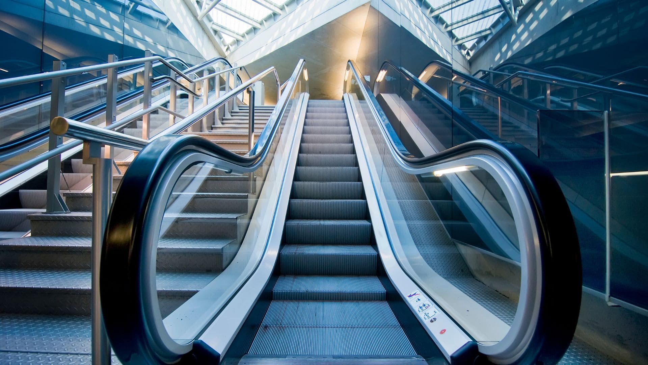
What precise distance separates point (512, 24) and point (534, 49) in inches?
15.4

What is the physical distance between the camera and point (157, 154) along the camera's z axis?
1.05 m

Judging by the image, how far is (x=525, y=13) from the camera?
2.28 meters

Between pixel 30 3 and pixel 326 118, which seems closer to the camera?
pixel 30 3

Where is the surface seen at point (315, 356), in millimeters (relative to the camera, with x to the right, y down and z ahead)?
(-41, 832, 1546)

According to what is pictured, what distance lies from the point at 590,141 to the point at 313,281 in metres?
1.93

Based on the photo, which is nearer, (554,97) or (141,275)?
(141,275)

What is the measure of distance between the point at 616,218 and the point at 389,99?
4.78 metres

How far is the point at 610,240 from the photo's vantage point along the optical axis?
1641mm

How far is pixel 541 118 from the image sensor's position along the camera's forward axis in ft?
6.21

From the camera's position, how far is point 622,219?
5.24 ft

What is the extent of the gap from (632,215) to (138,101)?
5.88 metres

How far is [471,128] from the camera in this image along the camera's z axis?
99.7 inches

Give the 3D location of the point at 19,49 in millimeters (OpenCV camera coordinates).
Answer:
(-3606, -1578, 3822)

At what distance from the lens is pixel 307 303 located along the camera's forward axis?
216 cm

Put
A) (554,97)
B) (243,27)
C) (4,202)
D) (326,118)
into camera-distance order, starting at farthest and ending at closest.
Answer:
(243,27) > (326,118) > (4,202) > (554,97)

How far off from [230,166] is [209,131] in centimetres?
372

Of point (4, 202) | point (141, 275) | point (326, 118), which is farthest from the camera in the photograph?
point (326, 118)

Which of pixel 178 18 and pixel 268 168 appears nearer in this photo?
pixel 268 168

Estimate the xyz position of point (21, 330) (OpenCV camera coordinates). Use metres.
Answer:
(-1.52, 0.74, 1.62)

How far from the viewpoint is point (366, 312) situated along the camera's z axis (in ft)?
6.69

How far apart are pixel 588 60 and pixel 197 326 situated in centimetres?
238

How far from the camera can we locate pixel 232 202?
2.06 metres
